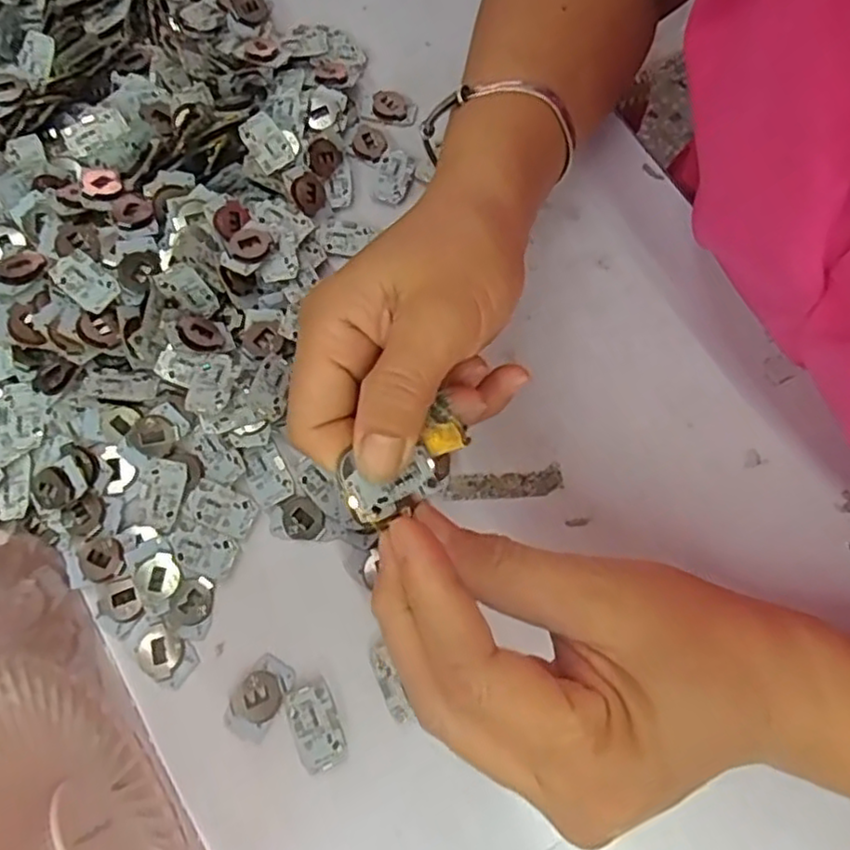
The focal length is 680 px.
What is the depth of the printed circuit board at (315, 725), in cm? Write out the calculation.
Edge pixels: (302, 682), (329, 769)
Actual size ≈ 3.6 cm
Size in pixels = √((329 − 302)² + (769 − 682)²) = 91 px
Depth = focal length × actual size ÷ size in pixels = 680 × 3.6 ÷ 91 = 26.9 cm
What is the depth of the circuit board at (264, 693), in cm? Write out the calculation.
Edge pixels: (282, 661), (235, 734)
Actual size ≈ 3.5 cm
Size in pixels = √((282 − 235)² + (734 − 661)²) = 87 px
Depth = focal length × actual size ÷ size in pixels = 680 × 3.5 ÷ 87 = 27.4 cm
